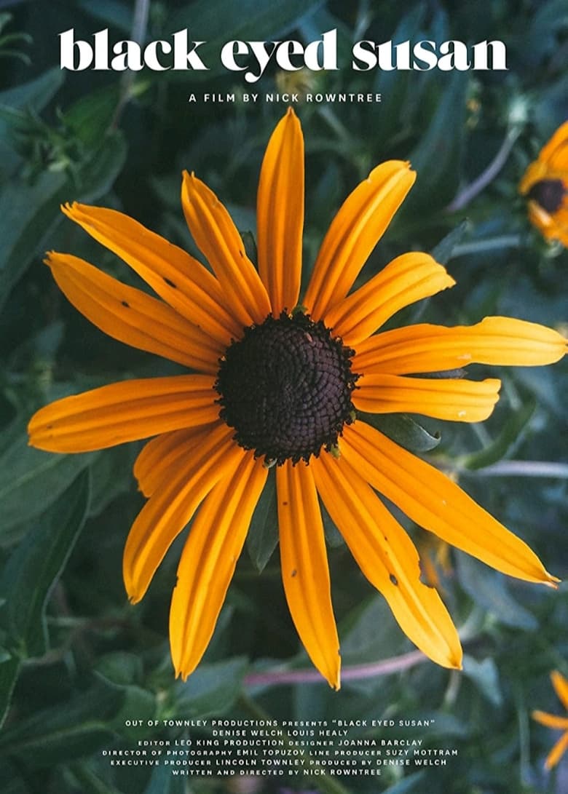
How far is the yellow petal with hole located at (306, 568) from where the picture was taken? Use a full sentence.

Seen from the camera, the yellow petal with hole located at (306, 568) lies at a depth of 14.5 centimetres.

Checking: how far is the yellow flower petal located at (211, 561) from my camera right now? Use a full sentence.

Measured from the camera, the yellow flower petal located at (211, 561) is 14.4 centimetres away.

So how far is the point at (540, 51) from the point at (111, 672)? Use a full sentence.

In the real scene, the point at (540, 51) and the point at (111, 672) are separated by 13.3 centimetres, point to point.

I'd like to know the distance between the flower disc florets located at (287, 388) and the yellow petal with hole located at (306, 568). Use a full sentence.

The direct distance between the flower disc florets located at (287, 388) and the yellow petal with hole located at (306, 568) works out to 2.2 centimetres.

